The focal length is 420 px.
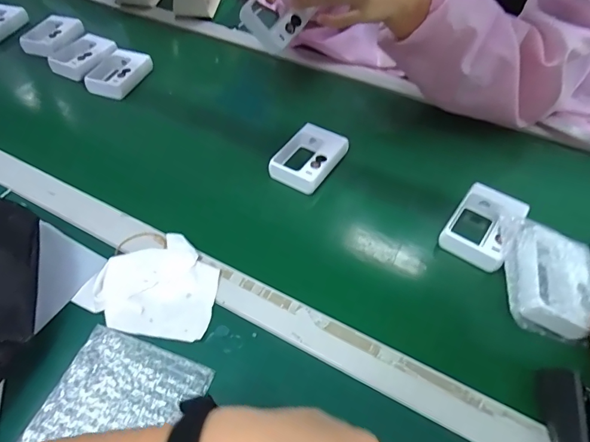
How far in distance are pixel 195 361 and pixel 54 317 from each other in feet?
0.481

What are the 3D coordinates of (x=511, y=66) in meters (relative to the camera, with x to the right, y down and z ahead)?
(0.263, -0.189, 0.535)

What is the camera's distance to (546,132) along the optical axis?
594 millimetres

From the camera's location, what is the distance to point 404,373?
0.380 m

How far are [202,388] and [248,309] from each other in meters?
0.084

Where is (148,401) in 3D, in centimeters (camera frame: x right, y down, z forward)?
(-12.3, 15.1, 34.5)

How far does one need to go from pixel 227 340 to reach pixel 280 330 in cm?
5.1

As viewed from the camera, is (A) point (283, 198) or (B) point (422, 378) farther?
(A) point (283, 198)

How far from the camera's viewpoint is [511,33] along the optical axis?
544mm

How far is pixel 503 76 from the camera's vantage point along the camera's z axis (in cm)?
54.4

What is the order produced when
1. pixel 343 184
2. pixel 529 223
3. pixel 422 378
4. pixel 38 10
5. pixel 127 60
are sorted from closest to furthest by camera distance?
pixel 422 378 → pixel 529 223 → pixel 127 60 → pixel 343 184 → pixel 38 10

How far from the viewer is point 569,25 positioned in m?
0.547

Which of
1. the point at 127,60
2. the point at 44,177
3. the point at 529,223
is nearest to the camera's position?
the point at 529,223

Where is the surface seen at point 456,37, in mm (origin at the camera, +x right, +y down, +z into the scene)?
(193, -220, 519)

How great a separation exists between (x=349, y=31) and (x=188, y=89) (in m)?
0.453

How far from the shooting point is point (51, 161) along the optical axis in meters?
0.976

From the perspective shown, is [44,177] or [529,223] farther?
[44,177]

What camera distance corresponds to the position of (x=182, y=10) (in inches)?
29.86

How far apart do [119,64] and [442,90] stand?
0.481 metres

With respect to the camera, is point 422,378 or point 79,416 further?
point 422,378

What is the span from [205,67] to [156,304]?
2.189ft

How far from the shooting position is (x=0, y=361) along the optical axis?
330 millimetres

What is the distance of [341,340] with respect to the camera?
0.395 m
